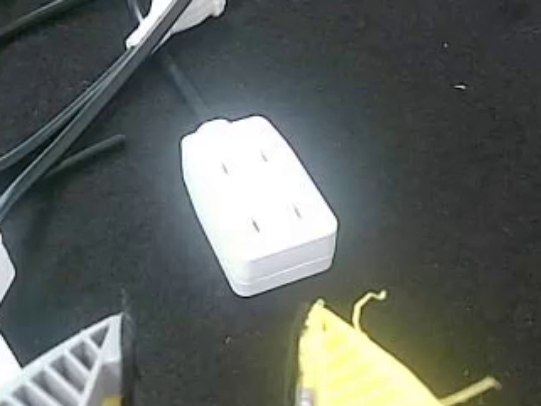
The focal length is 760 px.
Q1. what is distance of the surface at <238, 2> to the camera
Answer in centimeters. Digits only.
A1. 29

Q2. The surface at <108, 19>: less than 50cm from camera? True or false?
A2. true

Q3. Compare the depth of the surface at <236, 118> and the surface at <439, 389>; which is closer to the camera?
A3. surface at <439, 389>

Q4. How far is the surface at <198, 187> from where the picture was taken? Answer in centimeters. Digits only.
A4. 22

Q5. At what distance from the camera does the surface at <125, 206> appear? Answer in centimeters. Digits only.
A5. 23

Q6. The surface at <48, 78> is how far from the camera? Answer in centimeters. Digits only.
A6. 26

